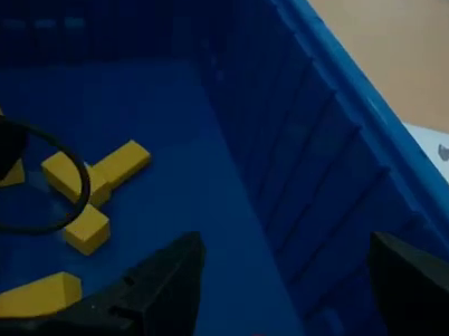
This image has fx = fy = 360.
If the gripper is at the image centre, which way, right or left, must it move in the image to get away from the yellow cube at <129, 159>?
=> Right
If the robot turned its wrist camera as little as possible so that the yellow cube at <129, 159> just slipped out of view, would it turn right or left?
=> Right
